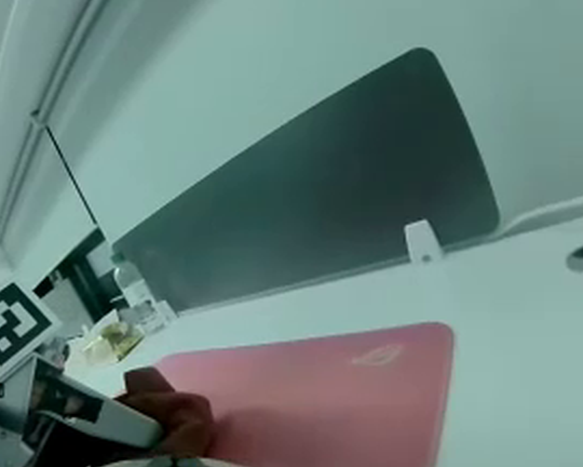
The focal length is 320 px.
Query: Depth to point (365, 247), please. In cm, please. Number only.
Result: 50.5
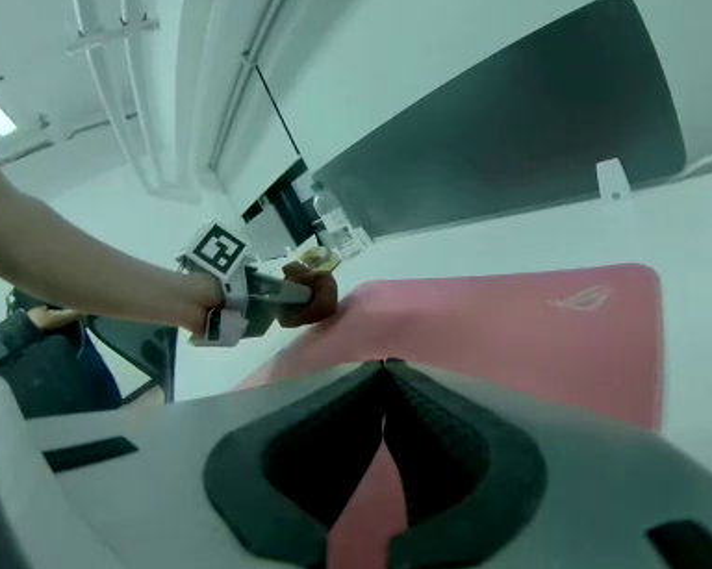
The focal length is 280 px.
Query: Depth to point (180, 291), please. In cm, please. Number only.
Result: 32.2
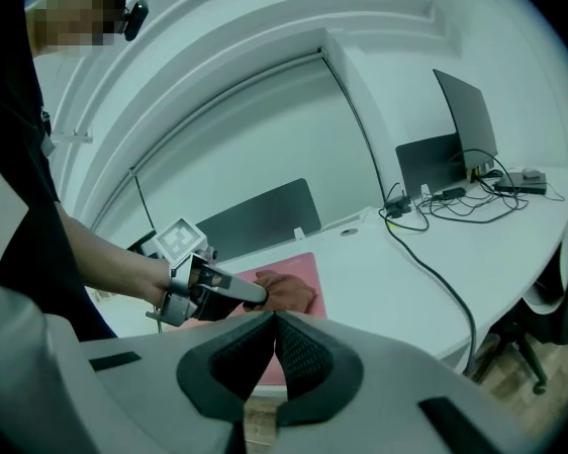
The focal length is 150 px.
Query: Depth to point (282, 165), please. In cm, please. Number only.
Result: 88.7
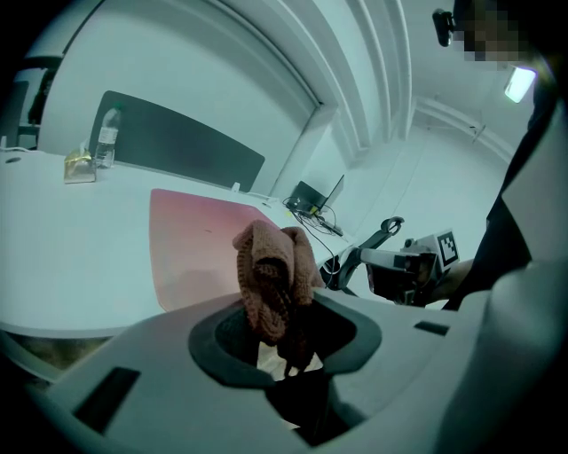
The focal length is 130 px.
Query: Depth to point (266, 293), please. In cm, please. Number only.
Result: 8.0
